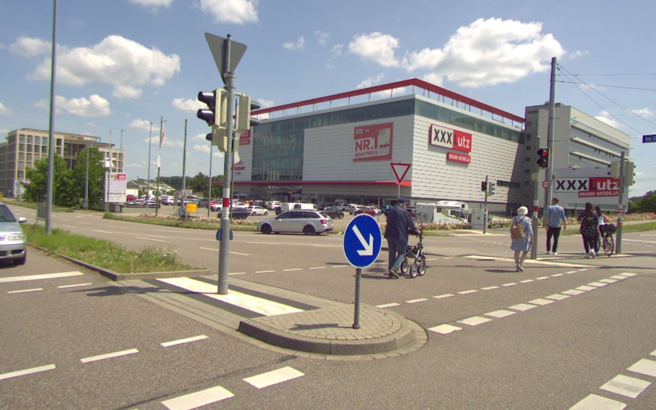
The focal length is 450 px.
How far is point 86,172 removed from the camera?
2629 inches

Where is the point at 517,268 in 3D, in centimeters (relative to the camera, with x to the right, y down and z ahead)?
(452, 146, 1101)

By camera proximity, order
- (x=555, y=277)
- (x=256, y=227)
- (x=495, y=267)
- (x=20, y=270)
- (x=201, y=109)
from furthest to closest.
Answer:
(x=256, y=227) > (x=495, y=267) > (x=555, y=277) > (x=20, y=270) > (x=201, y=109)

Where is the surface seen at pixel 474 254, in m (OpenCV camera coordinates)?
(4.56, 1.49, 14.25)

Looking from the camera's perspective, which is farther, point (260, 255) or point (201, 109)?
point (260, 255)

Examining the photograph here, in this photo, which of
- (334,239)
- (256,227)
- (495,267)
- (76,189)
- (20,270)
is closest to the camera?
(20,270)

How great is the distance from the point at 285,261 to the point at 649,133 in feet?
33.6

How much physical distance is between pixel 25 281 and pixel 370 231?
644cm

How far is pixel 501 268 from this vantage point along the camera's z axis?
11.0 m

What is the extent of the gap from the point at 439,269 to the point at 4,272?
9319mm

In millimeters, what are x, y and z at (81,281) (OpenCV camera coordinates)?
(-4445, 1320, 7836)

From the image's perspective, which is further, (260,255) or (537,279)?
(260,255)

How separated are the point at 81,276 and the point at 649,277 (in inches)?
453

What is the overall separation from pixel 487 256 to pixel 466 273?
156 inches

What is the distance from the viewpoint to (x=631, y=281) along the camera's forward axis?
9.27 m

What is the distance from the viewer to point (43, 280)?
7.90 m

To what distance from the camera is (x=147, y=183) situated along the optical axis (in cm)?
6835

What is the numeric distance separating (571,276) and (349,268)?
15.6 feet

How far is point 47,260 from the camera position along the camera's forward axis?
10215mm

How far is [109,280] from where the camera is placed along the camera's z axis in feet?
26.1

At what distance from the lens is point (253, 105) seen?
287 inches

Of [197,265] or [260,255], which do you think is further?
[260,255]

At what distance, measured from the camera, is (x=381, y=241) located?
5212 millimetres
